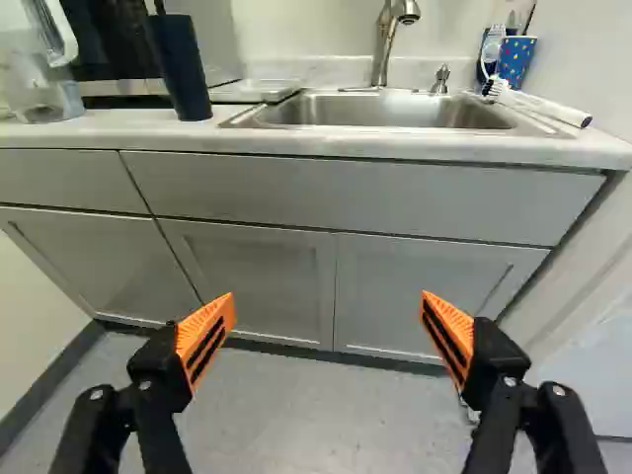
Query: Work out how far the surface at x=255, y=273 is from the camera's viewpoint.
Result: 56.8 centimeters.
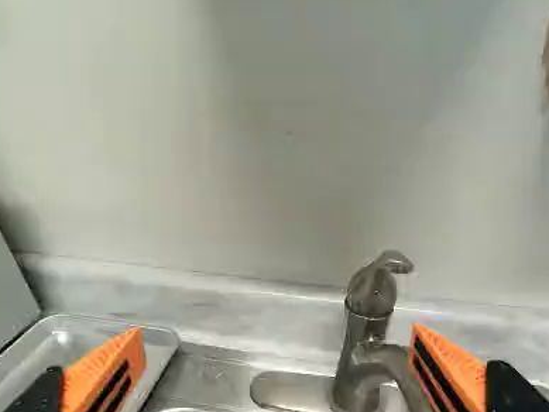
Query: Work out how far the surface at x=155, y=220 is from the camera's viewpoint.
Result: 45.0 centimeters.
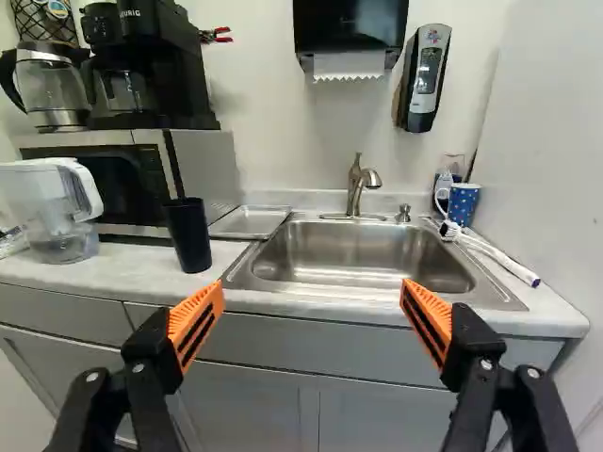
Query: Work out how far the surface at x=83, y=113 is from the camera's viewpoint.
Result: 58.7 centimeters.
